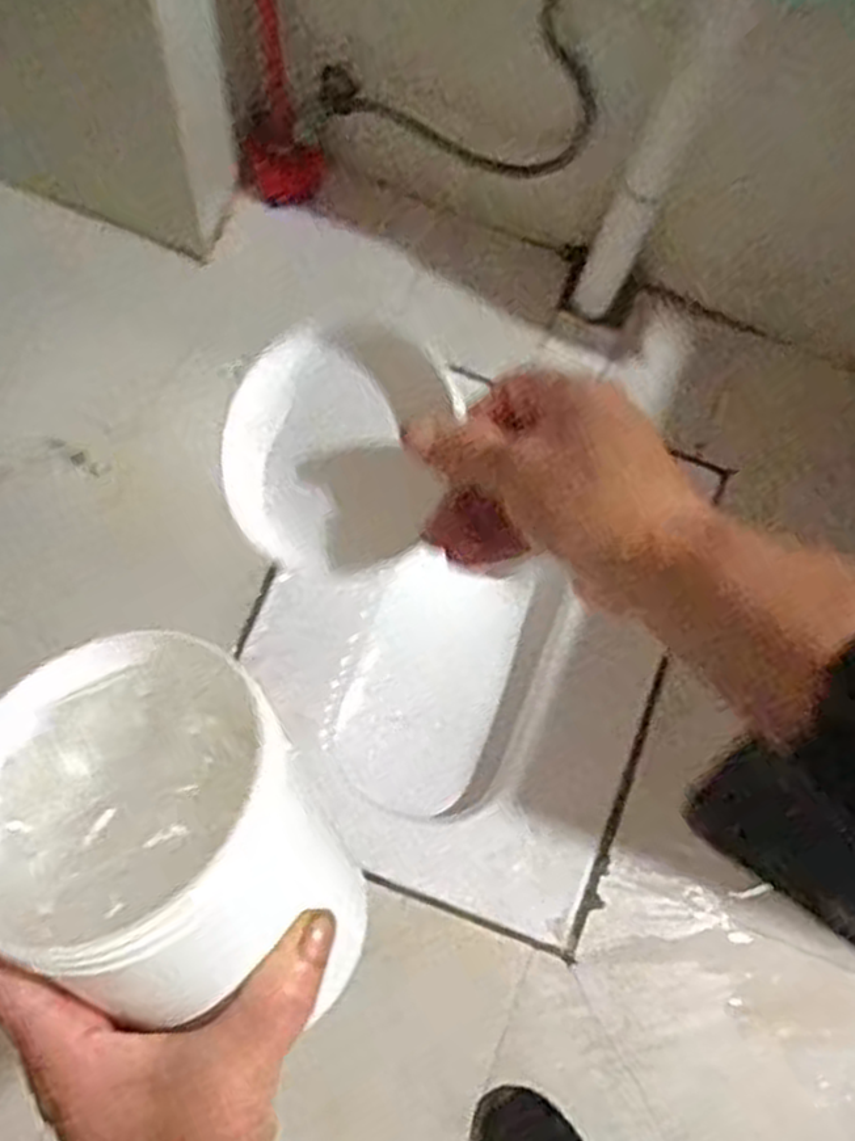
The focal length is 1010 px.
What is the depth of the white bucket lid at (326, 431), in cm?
46.8
